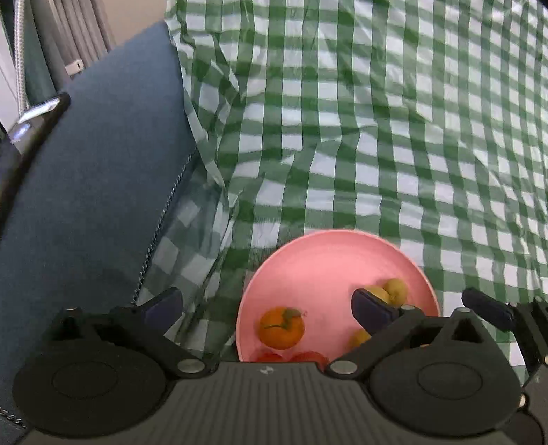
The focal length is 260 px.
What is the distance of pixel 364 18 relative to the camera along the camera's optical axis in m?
0.322

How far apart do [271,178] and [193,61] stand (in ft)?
0.591

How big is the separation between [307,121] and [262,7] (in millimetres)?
224

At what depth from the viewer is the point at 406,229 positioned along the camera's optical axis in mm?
292

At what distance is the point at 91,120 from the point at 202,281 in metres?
0.180

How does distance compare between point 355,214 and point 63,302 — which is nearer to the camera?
point 63,302

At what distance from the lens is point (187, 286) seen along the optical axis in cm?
21.4

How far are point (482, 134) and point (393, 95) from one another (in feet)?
0.647

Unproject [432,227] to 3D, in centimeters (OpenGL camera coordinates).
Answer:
(20.8, -0.6, -29.3)

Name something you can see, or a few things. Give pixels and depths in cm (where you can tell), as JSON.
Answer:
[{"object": "green stem", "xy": [291, 315], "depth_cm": 20.6}, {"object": "pink plate", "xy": [321, 253], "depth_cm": 25.7}, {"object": "green checked cloth", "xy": [380, 134], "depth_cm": 37.0}, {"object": "blue cushion", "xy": [94, 190], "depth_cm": 16.1}, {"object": "dark phone", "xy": [29, 134]}]

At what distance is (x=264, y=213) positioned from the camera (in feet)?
0.972

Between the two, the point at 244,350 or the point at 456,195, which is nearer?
the point at 244,350

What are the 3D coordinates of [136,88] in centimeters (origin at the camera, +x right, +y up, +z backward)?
(-13.9, 13.7, -21.0)

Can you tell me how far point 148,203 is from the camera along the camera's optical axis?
0.226m

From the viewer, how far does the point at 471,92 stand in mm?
342

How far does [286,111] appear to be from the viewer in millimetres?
384

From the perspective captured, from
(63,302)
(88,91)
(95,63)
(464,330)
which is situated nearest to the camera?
(464,330)

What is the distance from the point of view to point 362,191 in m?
0.320
